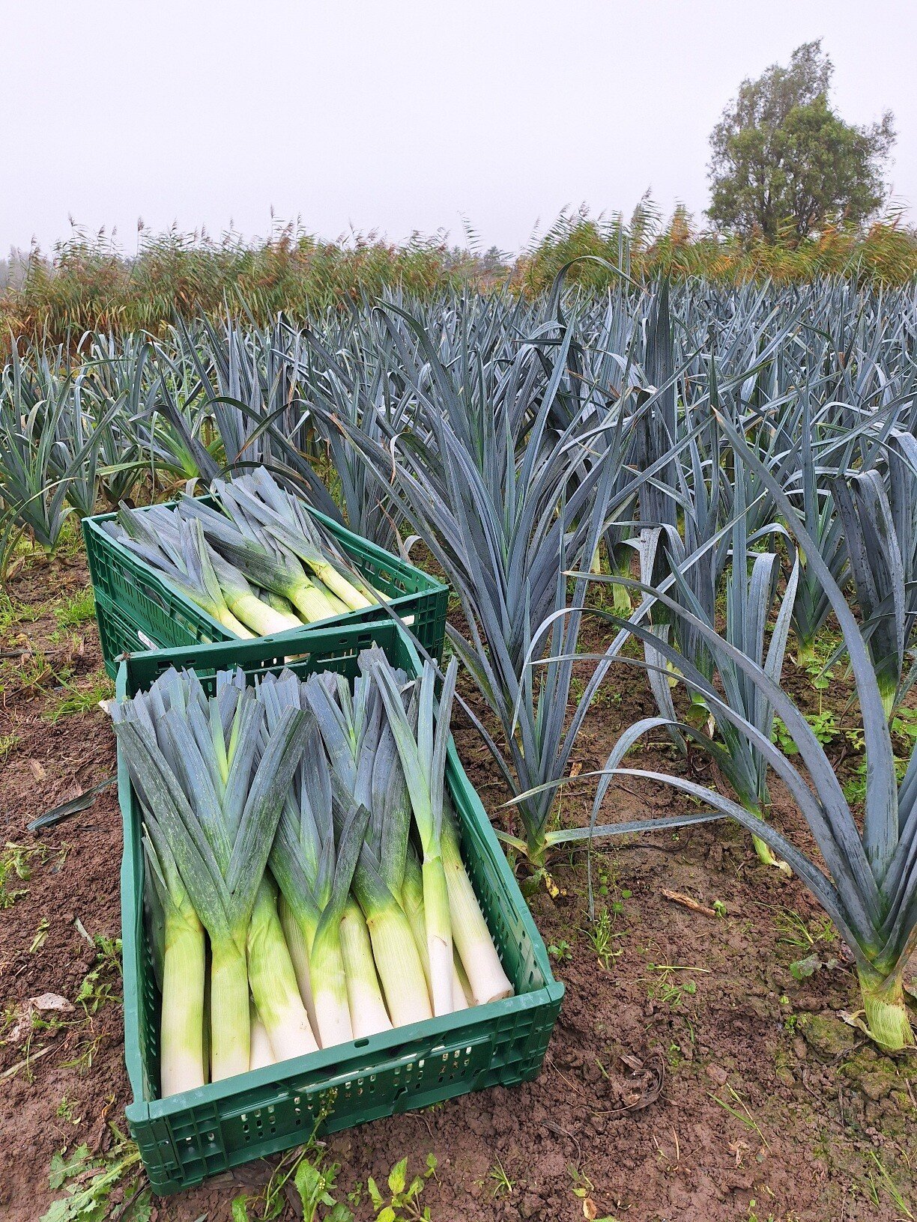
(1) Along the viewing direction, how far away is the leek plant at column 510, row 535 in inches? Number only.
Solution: 56.2
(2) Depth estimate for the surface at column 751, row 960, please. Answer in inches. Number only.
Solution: 47.0
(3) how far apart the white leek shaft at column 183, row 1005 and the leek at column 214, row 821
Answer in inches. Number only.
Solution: 7.3
